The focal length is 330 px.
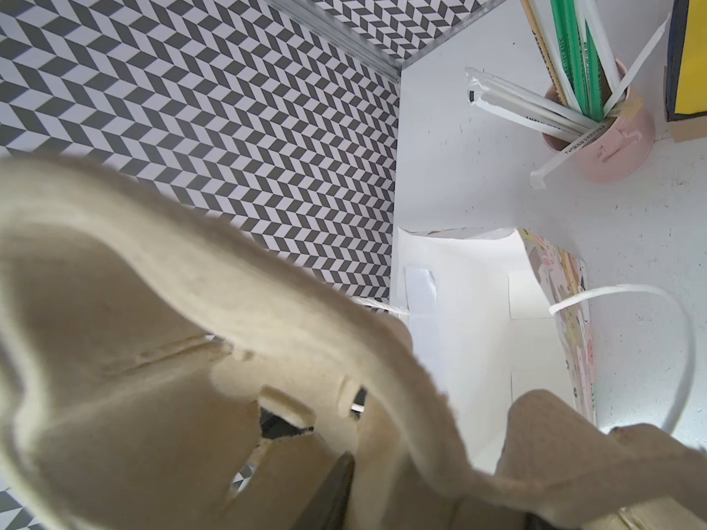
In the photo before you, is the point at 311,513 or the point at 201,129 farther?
the point at 201,129

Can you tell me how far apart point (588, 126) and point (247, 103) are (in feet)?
1.87

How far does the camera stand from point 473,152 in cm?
55.9

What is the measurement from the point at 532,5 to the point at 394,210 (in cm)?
47.4

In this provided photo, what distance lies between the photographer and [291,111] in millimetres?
706

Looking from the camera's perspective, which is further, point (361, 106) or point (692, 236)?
point (361, 106)

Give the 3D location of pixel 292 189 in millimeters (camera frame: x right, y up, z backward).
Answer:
(-111, 138, -705)

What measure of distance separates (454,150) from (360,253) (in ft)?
1.01

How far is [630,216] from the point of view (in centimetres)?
34.4

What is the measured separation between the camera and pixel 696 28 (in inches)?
10.99

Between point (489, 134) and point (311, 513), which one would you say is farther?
point (489, 134)

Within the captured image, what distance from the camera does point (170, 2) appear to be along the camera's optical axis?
61.0cm

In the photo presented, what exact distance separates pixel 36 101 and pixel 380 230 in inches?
21.98

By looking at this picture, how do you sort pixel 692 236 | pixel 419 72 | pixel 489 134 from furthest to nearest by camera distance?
pixel 419 72, pixel 489 134, pixel 692 236

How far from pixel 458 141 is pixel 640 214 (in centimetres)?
32.9

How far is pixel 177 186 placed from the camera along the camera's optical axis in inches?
23.89

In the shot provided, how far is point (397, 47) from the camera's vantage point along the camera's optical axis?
705 mm

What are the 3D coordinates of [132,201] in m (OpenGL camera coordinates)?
(-0.035, 0.009, -0.063)

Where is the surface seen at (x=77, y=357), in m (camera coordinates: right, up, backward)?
(-0.057, -0.019, -0.082)

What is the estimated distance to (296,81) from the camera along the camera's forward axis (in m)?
0.71

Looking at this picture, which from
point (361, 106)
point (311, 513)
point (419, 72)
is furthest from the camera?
point (361, 106)

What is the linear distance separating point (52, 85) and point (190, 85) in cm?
16.2

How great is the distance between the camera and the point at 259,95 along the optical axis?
0.68m
